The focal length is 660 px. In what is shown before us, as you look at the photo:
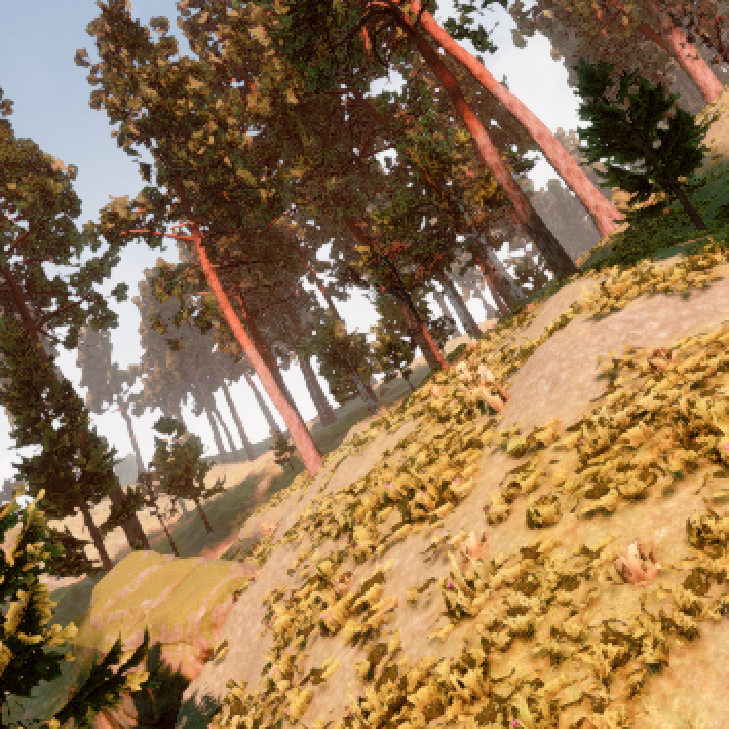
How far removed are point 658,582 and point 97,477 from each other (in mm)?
29152

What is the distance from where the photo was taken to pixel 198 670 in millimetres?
16542

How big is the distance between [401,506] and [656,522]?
14.8ft

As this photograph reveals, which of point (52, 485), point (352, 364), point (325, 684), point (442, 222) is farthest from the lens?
point (352, 364)

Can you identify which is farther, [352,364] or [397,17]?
[352,364]

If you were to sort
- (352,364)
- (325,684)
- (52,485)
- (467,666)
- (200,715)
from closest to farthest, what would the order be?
(467,666) → (325,684) → (200,715) → (52,485) → (352,364)

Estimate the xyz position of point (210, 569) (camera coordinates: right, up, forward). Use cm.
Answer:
(-420, -534, 1809)

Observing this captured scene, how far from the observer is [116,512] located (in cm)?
3080

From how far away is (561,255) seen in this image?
68.2 feet

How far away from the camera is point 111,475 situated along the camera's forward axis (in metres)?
32.5

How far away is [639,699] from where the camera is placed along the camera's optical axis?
5.55 meters

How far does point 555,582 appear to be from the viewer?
6.97m

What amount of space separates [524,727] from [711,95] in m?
42.5

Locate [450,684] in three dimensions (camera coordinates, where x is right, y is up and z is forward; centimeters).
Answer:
(74, -287, 657)

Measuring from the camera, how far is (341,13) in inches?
1147

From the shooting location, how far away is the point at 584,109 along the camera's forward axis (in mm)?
18808

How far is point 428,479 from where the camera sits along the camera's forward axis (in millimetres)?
10743

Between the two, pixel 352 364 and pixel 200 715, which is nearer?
pixel 200 715

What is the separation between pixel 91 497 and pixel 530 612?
3074 cm

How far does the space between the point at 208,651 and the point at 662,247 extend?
1417cm

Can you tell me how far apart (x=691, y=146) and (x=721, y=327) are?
11370mm

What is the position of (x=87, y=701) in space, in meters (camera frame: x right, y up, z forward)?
(-4.76, -5.61, 11.60)

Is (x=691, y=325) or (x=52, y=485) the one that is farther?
(x=52, y=485)
